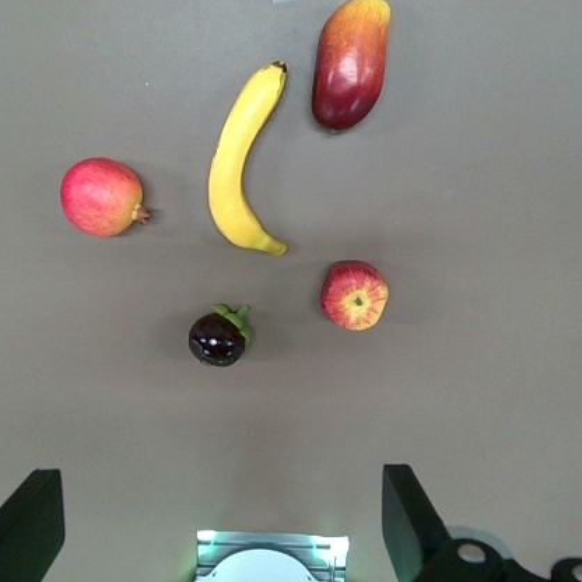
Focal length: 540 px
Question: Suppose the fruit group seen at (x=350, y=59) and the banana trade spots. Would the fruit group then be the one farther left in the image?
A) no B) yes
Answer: B) yes

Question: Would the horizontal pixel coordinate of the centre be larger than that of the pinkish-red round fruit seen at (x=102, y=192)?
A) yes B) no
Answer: A) yes

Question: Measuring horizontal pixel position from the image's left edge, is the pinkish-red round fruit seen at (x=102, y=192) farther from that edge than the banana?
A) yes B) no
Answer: B) no

